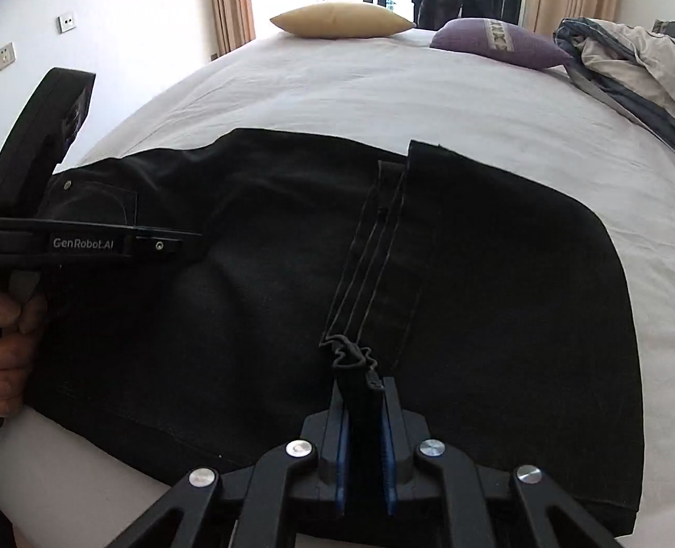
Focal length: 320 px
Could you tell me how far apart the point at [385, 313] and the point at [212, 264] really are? 4.2 inches
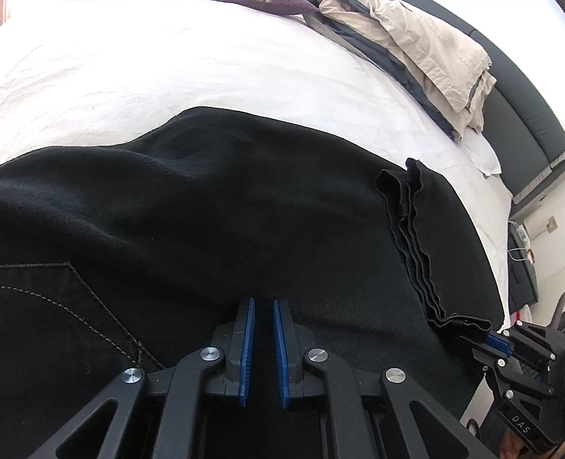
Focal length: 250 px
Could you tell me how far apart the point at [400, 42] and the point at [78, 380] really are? 42.5 inches
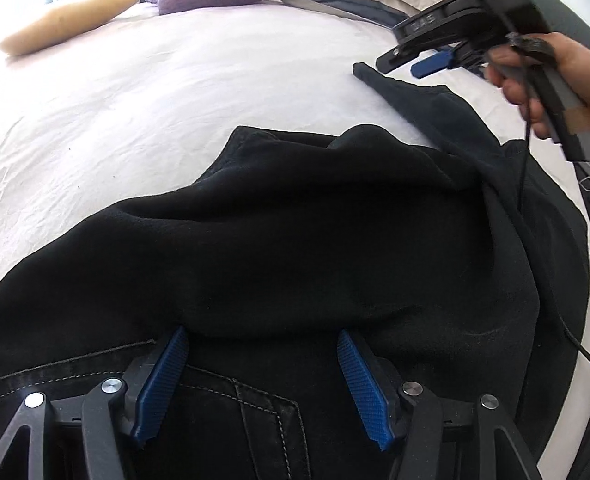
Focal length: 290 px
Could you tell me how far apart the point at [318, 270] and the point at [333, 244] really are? 0.5 inches
